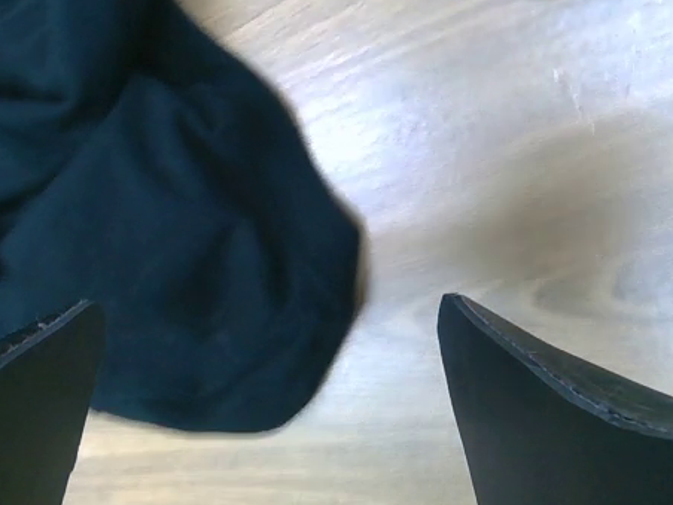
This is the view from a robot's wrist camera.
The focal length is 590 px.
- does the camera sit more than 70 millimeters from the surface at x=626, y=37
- yes
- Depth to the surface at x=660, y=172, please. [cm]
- 17.4 centimeters
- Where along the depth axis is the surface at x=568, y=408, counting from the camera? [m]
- 0.086 meters
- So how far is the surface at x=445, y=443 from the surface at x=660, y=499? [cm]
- 15.9 centimeters
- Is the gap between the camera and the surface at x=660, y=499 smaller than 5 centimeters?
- no
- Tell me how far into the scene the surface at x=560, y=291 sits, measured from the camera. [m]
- 0.192 meters
